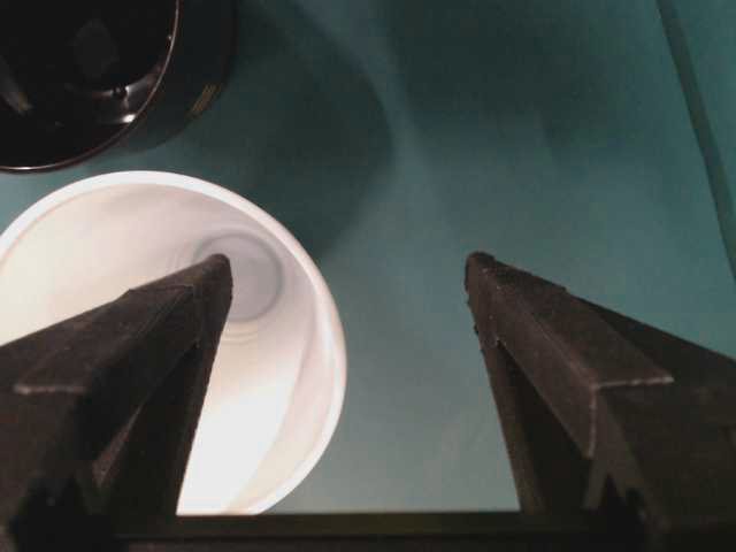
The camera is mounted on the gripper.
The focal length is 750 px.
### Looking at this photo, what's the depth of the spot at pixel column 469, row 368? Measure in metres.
0.236

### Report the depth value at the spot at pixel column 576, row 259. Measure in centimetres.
22.7

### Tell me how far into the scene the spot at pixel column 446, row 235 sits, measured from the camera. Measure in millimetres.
225

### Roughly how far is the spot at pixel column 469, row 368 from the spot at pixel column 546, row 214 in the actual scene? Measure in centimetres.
5.4

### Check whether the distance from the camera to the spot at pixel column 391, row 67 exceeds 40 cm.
No.

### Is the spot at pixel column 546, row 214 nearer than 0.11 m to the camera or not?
No.

